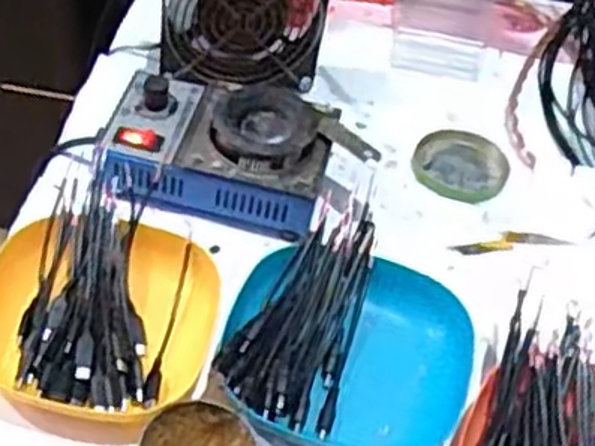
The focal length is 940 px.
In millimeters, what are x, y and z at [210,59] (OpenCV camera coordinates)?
(-66, -122, 706)

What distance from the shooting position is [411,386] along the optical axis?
0.55 meters

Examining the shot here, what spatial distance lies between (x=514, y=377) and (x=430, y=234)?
0.14 metres

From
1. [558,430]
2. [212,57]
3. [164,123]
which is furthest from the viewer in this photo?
[212,57]

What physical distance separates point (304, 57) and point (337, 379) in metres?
0.28

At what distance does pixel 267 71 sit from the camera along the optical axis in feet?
2.35

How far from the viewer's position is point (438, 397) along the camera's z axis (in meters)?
0.53

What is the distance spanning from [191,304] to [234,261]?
0.192ft

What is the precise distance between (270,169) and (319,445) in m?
0.19

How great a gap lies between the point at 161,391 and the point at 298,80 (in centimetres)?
30.2

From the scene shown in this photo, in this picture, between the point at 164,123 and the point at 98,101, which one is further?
the point at 98,101

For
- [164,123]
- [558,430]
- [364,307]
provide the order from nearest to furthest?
[558,430], [364,307], [164,123]

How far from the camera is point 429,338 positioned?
0.56 meters

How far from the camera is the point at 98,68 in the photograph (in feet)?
2.37

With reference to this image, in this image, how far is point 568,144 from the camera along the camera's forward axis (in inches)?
28.37

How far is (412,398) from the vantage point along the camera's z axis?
54.1cm

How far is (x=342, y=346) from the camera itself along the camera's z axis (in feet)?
1.82

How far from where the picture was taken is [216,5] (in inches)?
26.94

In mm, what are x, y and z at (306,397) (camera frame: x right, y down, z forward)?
(5, 99, 528)

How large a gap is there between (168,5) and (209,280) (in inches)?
9.06

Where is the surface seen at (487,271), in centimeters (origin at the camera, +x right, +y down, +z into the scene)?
(12.2, 3.2, 62.7)

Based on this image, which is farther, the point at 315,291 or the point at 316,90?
the point at 316,90
